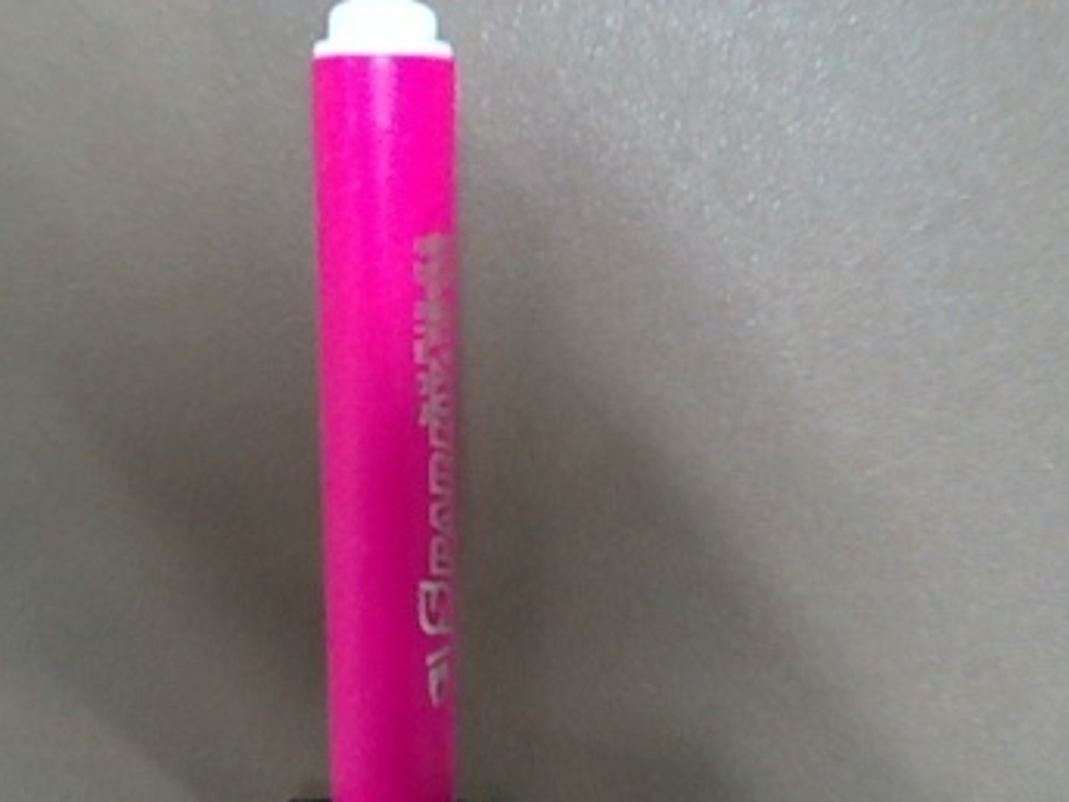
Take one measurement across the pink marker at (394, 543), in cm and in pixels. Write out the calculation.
Physical span ≈ 1.5 cm
Edges: (324, 543), (455, 543)
Span in pixels = 455 - 324 = 131 px
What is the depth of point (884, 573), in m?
0.16
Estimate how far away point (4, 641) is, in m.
0.17
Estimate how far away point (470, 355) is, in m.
0.15
